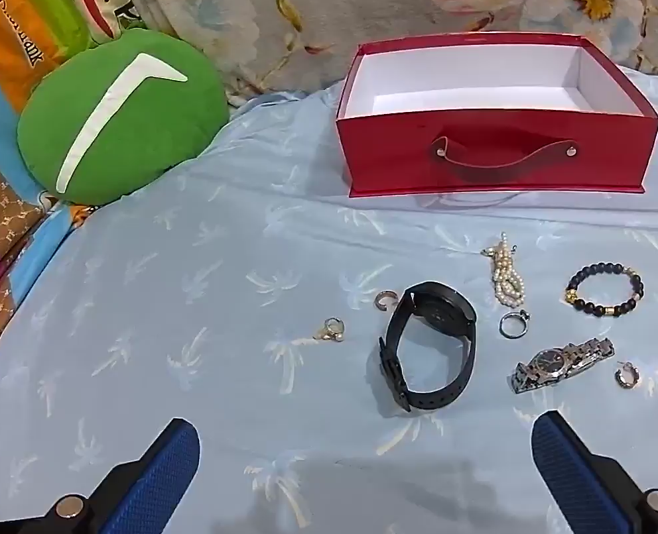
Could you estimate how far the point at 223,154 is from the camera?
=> around 58.4 cm
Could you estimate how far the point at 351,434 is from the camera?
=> around 23.7 cm
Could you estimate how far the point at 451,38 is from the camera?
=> around 49.1 cm
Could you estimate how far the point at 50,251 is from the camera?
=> around 50.6 cm
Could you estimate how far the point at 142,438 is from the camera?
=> around 26.4 cm
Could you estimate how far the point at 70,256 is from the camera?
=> around 49.3 cm
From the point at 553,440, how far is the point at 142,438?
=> around 27.9 cm
